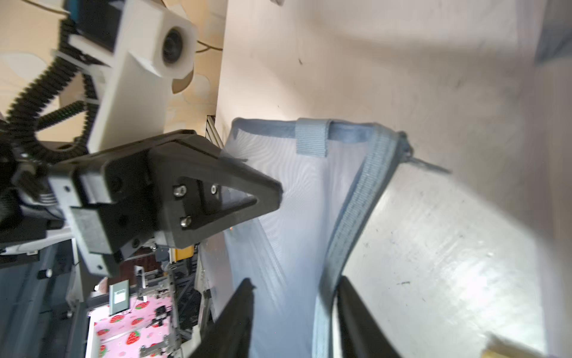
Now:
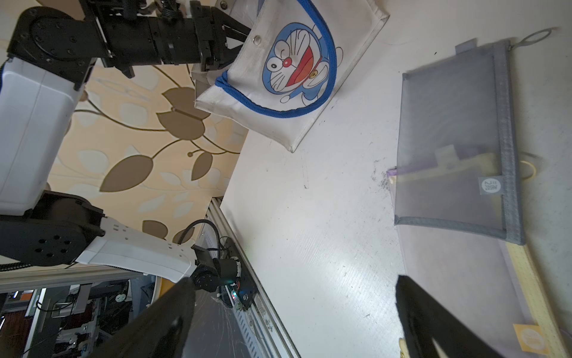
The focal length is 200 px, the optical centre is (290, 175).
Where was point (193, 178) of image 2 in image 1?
[175, 90]
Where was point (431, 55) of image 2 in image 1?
out of view
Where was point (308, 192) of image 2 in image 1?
[305, 68]
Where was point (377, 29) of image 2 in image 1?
out of view
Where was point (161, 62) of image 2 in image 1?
moved
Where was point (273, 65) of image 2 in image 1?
out of view
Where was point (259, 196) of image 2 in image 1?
[246, 98]
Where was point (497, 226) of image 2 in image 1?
out of view
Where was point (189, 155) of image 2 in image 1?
hidden
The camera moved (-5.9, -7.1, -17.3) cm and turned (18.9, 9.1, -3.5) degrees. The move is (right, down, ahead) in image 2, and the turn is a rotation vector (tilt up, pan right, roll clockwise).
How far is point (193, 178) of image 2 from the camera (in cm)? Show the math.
Same point in image 1: (175, 90)
Lens distortion: small, but non-square pixels can throw off triangulation
Depth by eye ≈ 74.0 cm
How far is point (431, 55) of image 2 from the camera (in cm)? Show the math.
Same point in image 1: out of view, so can't triangulate
Depth by eye ≈ 30.8 cm
